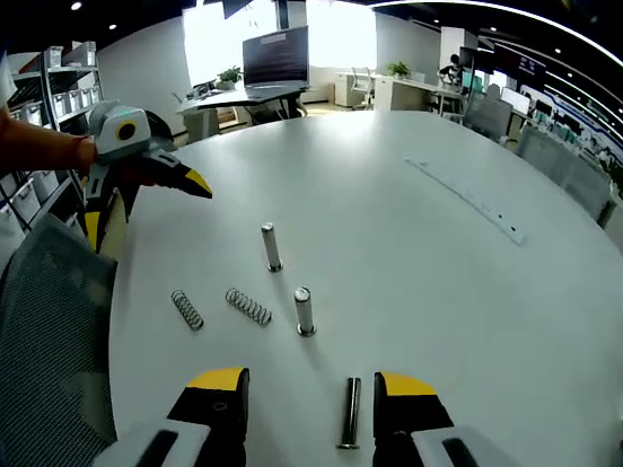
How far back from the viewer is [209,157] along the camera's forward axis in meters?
0.530

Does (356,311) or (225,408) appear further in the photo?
(356,311)

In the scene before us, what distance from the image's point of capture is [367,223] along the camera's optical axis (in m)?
0.306

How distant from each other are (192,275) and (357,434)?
9.23 inches

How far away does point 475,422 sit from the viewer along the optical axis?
115mm

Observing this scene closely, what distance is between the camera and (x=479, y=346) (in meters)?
0.169

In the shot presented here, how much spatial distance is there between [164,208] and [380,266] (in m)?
0.368

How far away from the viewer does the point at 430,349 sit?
176 millimetres

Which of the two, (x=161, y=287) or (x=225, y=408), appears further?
(x=161, y=287)

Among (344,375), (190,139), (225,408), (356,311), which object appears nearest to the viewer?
(225,408)

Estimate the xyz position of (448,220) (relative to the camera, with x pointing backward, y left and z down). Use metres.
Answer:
(-0.311, -0.201, -0.023)

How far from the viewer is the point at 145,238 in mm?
308

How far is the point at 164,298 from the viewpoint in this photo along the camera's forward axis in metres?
0.225

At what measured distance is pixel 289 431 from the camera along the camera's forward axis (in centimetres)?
13.1

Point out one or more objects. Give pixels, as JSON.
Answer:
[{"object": "mesh chair", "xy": [35, 354]}]

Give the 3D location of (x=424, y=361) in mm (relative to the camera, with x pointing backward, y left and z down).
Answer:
(-168, -99, 107)

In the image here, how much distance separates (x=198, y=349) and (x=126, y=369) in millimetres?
90

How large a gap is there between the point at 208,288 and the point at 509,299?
0.350 metres
